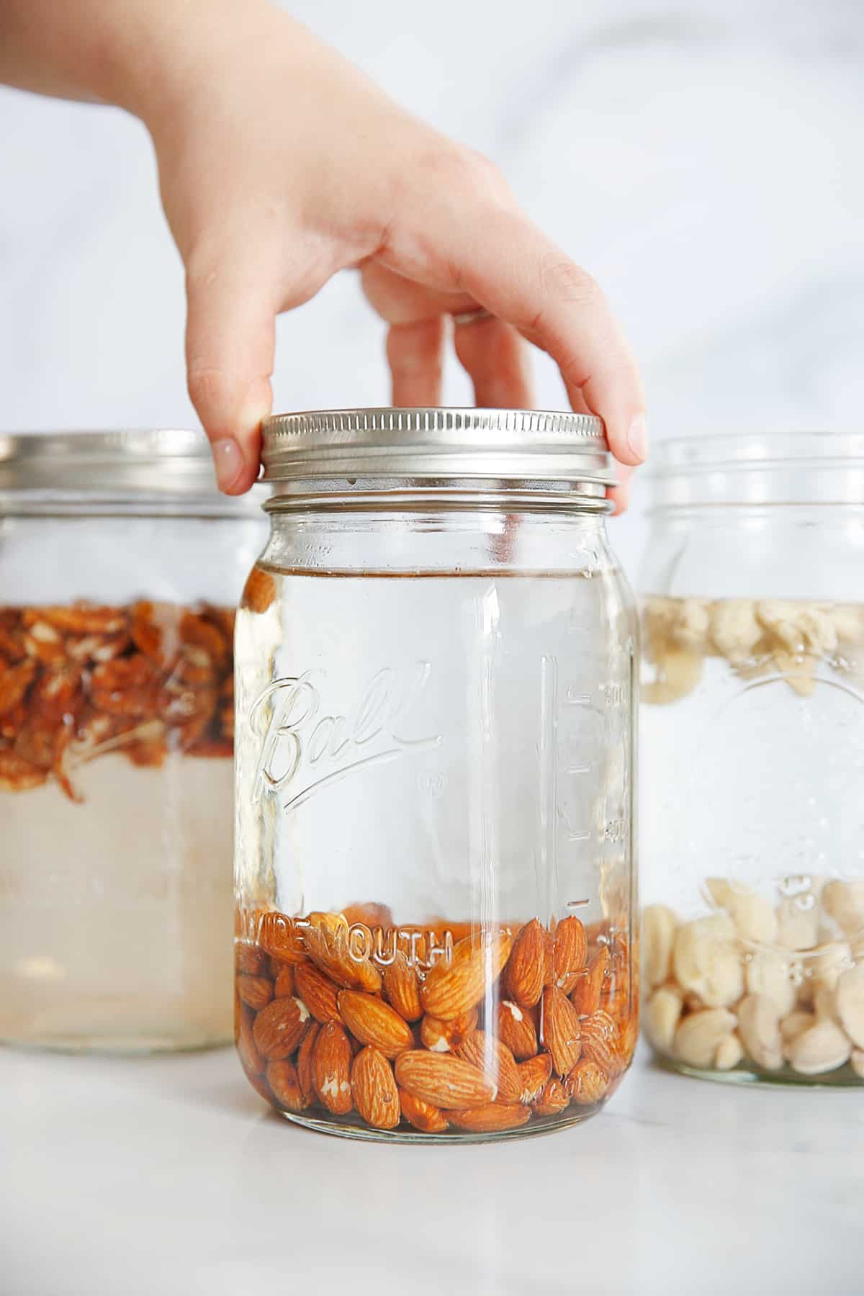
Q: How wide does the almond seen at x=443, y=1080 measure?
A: Around 1.3 centimetres.
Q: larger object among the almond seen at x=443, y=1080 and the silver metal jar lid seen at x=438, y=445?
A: The silver metal jar lid.
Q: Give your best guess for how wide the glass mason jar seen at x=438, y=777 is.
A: Around 9.6 centimetres.
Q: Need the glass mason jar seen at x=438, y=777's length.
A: Around 18.0 centimetres.
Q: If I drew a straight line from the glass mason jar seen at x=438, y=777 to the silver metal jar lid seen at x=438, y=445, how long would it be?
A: Around 8.2 centimetres.
